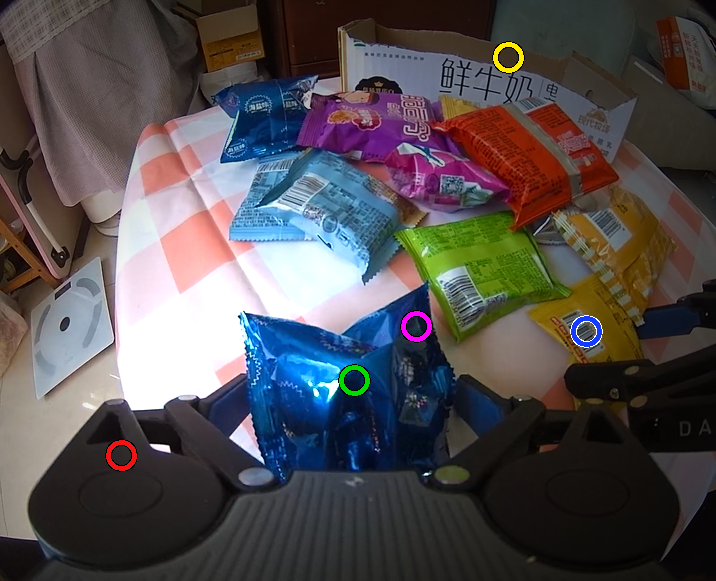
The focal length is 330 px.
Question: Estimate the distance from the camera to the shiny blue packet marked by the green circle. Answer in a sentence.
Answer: The camera sees the shiny blue packet marked by the green circle at a depth of 100mm.

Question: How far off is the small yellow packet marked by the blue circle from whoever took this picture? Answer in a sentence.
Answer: Along the camera's viewing axis, the small yellow packet marked by the blue circle is 147mm out.

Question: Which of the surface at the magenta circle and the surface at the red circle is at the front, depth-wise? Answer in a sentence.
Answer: Out of the surface at the magenta circle and the surface at the red circle, closest to the camera is the surface at the red circle.

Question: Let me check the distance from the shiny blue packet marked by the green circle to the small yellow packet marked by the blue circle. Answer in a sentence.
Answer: A straight line from the shiny blue packet marked by the green circle to the small yellow packet marked by the blue circle would be 134mm long.

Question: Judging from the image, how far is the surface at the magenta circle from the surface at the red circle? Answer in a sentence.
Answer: Going straight from the surface at the magenta circle to the surface at the red circle covers 108mm.

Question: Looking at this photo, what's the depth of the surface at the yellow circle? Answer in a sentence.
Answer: As far as I can tell, the surface at the yellow circle is 325mm from the camera.

